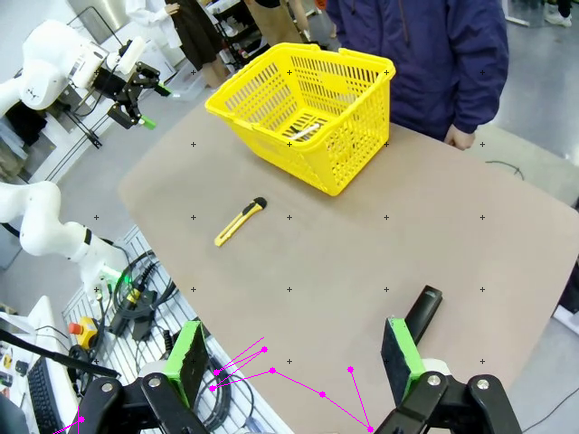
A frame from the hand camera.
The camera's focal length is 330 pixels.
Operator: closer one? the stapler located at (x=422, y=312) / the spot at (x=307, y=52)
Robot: Out of the stapler located at (x=422, y=312) and the spot at (x=307, y=52), closest to the camera is the stapler located at (x=422, y=312).
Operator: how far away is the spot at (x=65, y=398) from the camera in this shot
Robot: The z-distance from the camera to the spot at (x=65, y=398) is 73.3 cm.
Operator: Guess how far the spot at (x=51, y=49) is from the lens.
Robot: The spot at (x=51, y=49) appears at a camera distance of 43.1 cm.
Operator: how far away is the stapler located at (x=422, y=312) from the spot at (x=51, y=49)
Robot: A straight line from the spot at (x=51, y=49) to the stapler located at (x=422, y=312) would be 77.9 cm long.
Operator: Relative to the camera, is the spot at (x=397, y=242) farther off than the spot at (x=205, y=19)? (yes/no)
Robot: no
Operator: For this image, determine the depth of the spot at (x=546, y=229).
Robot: Seen from the camera, the spot at (x=546, y=229) lies at a depth of 44.8 cm.
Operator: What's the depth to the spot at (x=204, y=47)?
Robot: The spot at (x=204, y=47) is at a depth of 206.9 cm.
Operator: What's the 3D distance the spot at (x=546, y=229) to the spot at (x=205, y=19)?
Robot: The real-world distance between the spot at (x=546, y=229) and the spot at (x=205, y=19) is approximately 236.6 cm.
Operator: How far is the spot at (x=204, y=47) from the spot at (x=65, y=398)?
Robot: A straight line from the spot at (x=204, y=47) to the spot at (x=65, y=398) would be 224.1 cm long.
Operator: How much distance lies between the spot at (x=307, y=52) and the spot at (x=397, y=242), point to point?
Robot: The straight-line distance between the spot at (x=307, y=52) and the spot at (x=397, y=242) is 45.7 cm.
